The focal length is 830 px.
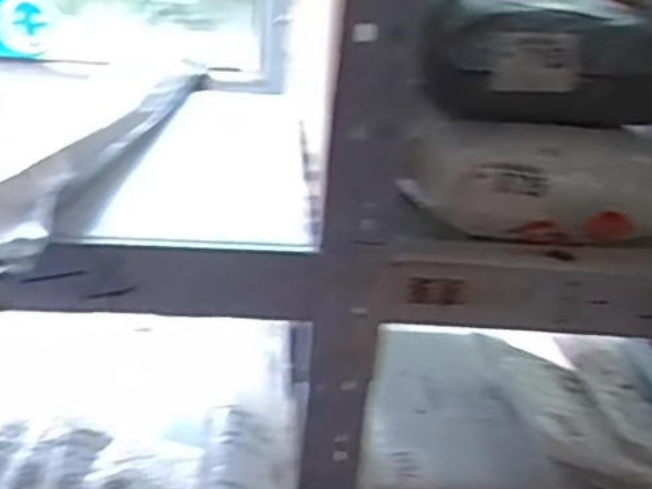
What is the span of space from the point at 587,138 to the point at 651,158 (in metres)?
0.044

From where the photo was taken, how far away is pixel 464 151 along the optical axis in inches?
21.45

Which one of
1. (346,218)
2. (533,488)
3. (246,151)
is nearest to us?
(346,218)

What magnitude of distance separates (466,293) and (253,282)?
141mm

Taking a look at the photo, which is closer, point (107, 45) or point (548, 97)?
point (548, 97)

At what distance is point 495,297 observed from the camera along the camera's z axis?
21.89 inches

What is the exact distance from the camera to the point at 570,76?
1.836 feet

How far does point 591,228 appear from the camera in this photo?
0.565 metres

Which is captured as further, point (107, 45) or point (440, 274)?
point (107, 45)

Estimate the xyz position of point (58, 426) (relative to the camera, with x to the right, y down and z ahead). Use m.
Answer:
(-0.248, 0.169, 0.778)

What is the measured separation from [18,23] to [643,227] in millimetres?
738

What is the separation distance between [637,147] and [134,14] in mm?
648

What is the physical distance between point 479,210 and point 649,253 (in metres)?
0.129

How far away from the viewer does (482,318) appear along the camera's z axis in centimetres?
56.2

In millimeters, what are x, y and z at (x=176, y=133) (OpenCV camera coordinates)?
(-181, -135, 1003)

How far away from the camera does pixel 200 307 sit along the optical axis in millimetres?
541

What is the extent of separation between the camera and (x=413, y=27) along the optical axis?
0.505 metres

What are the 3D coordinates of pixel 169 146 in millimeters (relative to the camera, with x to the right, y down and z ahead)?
(-190, -120, 1011)

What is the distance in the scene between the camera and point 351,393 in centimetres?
58.5

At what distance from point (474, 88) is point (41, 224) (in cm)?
28.9

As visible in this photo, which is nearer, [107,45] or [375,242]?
[375,242]

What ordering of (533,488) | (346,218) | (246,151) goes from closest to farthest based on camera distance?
(346,218) < (533,488) < (246,151)

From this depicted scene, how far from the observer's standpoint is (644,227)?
0.566m
